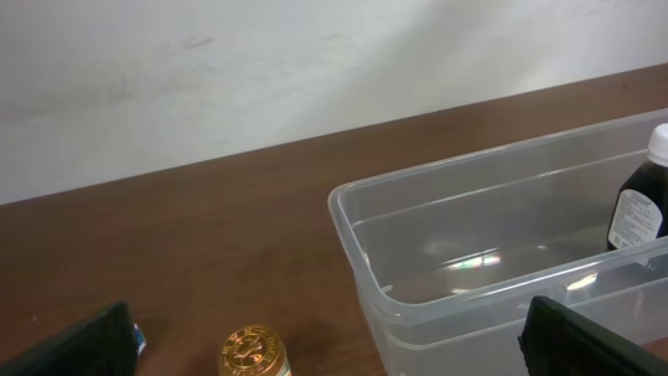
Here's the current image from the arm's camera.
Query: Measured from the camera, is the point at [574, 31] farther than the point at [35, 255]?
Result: yes
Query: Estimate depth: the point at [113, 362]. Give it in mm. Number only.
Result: 87
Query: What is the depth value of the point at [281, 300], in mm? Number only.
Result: 344
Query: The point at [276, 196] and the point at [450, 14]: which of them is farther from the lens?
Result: point at [450, 14]
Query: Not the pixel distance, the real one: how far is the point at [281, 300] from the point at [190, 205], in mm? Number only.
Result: 224
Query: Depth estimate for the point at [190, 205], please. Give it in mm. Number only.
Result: 506
